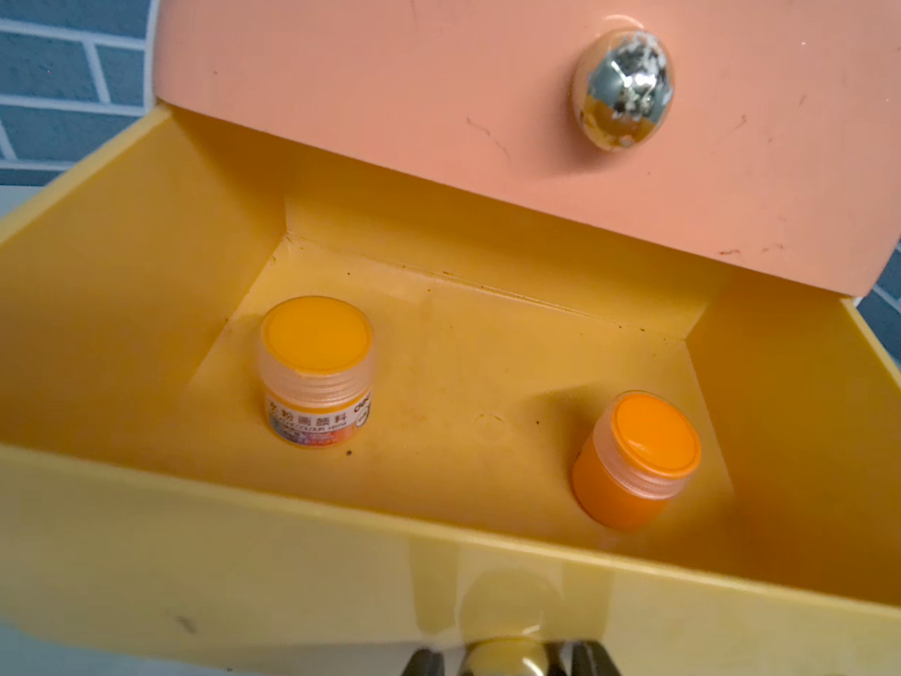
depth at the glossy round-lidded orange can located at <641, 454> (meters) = 0.14
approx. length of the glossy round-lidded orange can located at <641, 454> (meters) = 0.04
